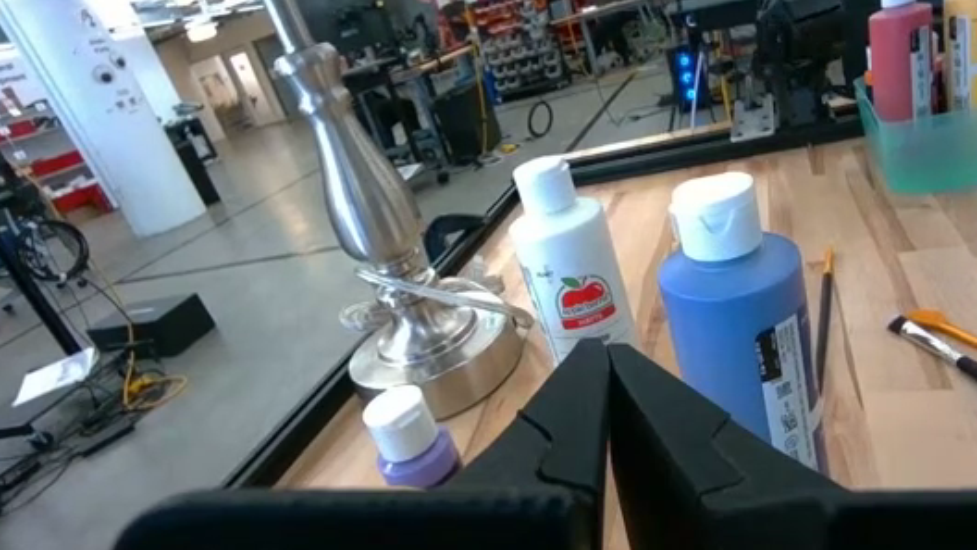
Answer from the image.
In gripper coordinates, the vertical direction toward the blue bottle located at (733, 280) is down.
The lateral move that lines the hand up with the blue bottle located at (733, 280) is 53 mm to the right.
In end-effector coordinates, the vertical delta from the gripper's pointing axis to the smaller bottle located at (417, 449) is 140 mm down.
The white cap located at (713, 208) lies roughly 115 mm from the fingertips.
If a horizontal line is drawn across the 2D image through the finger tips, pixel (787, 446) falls below it.
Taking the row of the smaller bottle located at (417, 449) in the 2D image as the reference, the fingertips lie above it.
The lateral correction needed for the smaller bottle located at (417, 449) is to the left.
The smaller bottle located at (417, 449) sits 307 mm from the camera.
